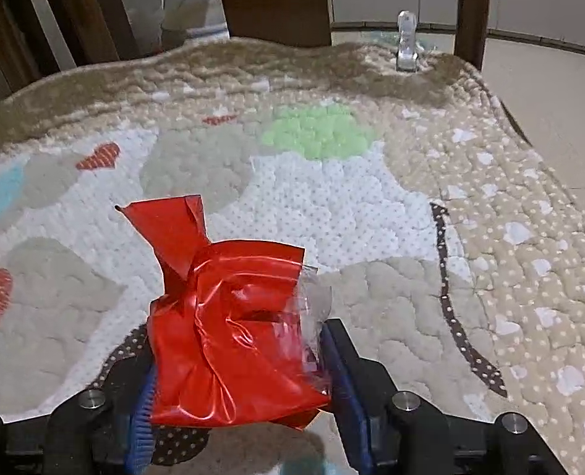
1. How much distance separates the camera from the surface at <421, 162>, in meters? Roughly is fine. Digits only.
0.25
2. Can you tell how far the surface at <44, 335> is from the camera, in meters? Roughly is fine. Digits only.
0.18
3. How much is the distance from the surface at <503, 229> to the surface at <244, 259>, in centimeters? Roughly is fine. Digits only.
17
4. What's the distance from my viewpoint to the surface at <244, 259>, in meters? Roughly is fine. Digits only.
0.12
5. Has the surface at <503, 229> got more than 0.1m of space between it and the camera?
Yes
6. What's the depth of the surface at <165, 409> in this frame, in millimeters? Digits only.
78
